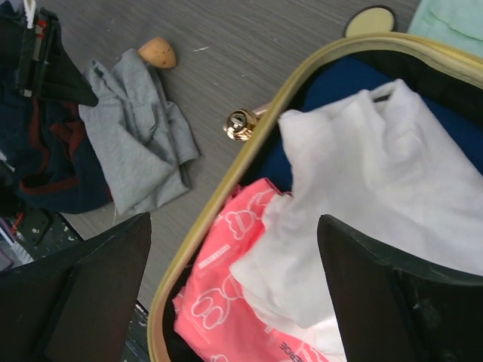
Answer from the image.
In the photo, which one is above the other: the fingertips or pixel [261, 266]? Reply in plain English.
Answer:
The fingertips appear above pixel [261, 266] in the photo.
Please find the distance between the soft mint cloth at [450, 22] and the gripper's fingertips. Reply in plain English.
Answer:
Approximately 13.7 in.
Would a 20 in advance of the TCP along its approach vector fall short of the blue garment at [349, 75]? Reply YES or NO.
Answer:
NO
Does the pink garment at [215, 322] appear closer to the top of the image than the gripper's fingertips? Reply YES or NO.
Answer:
NO.
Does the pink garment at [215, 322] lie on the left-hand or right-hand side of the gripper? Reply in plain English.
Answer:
Pretty sure it's left.
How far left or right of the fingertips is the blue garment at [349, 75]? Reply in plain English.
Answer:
4.1 in right or so.
